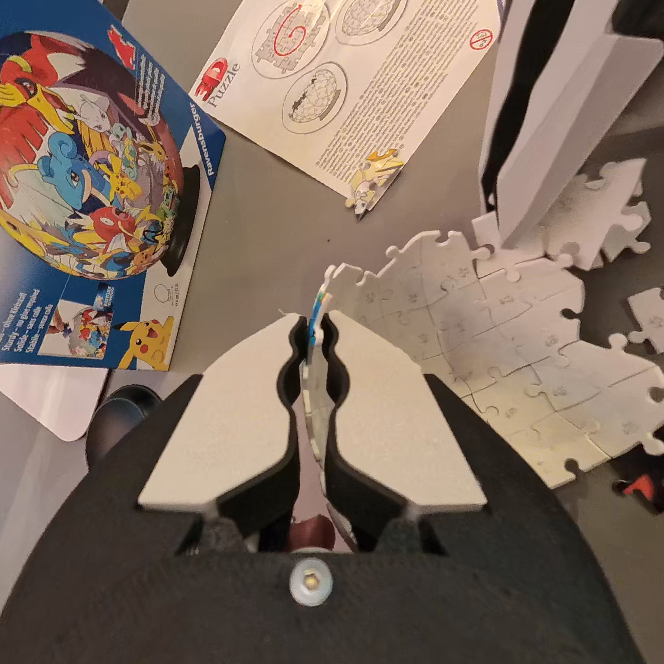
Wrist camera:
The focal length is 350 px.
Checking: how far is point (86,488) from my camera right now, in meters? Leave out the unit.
0.062
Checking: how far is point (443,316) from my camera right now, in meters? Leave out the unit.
0.164
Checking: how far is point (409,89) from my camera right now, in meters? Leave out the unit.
0.220
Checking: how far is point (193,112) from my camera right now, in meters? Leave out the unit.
0.240
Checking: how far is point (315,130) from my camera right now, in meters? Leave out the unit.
0.239
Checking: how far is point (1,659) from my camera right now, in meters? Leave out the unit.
0.041
